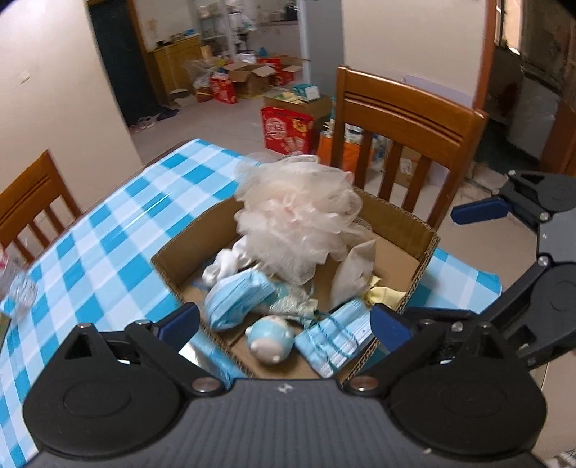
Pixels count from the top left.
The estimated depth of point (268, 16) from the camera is 133.2 in.
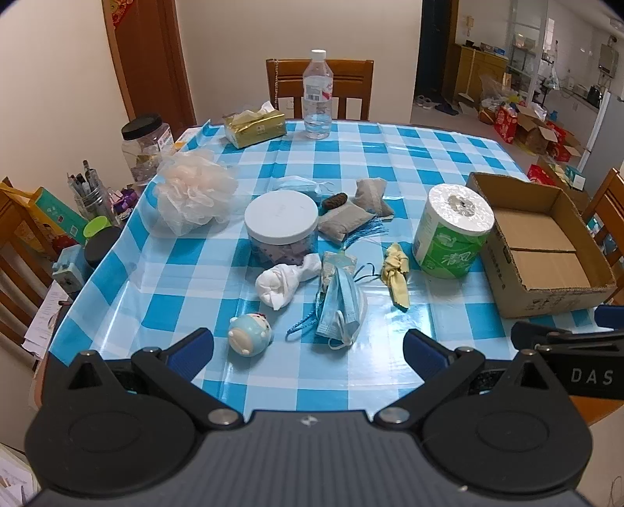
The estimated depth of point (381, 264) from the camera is 16.1 in.
